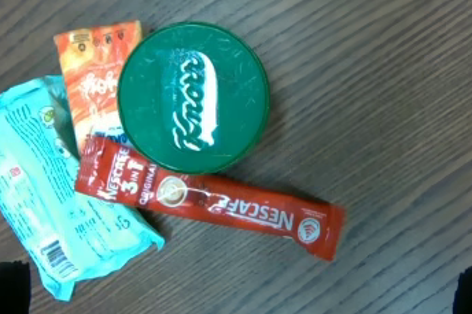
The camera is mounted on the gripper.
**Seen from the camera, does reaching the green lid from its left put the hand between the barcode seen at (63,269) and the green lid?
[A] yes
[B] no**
[A]

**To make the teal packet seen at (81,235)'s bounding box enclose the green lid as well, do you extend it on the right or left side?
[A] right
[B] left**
[A]

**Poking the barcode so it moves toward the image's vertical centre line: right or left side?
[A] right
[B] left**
[B]

